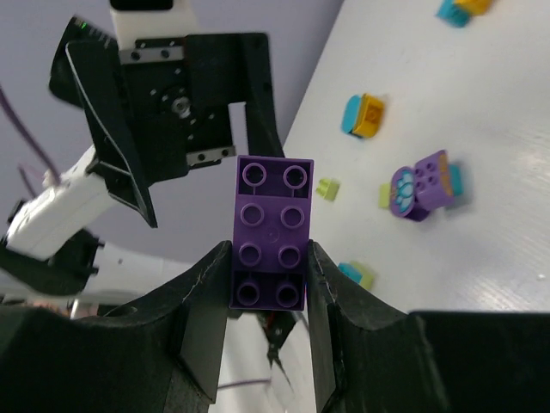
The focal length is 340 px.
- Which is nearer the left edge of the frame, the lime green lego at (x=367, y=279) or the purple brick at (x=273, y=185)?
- The purple brick.
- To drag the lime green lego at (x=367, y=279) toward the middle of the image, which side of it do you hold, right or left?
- Left.
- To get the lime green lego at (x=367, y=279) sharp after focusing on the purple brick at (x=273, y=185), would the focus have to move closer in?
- No.
